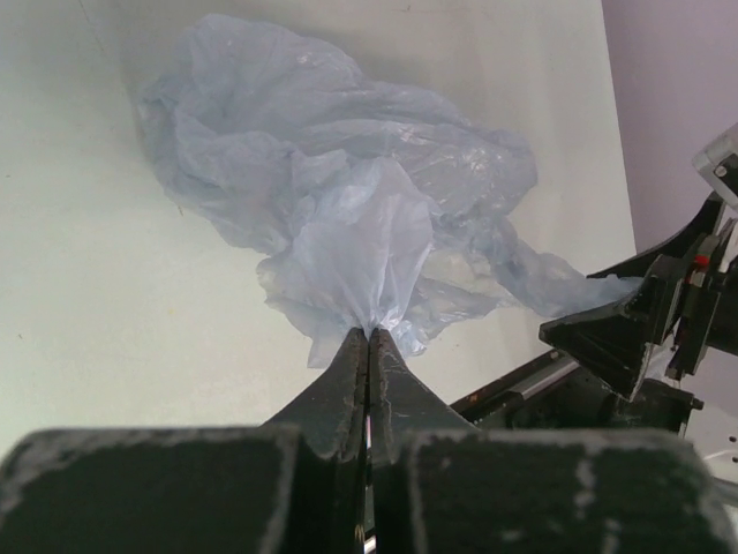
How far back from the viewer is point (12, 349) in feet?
0.986

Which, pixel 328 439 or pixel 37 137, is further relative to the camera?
pixel 37 137

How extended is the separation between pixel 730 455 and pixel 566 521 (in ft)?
1.790

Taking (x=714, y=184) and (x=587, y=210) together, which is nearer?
(x=714, y=184)

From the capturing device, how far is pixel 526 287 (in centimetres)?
35.5

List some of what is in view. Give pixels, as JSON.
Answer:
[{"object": "bag", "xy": [333, 174]}]

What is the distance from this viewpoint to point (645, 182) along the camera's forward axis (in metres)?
0.760

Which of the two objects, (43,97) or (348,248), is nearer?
(348,248)

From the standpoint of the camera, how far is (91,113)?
32.7 centimetres

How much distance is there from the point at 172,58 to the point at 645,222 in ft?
2.361

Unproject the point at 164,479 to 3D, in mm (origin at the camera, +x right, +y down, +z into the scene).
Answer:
(-13, 13, 32)

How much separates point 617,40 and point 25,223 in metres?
0.801

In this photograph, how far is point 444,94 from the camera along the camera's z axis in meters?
0.509

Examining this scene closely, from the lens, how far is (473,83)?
533 mm

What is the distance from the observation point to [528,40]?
1.935 ft

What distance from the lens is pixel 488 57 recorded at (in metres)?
0.548

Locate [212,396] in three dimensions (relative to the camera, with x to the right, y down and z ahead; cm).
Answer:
(-11.6, 8.9, 37.0)
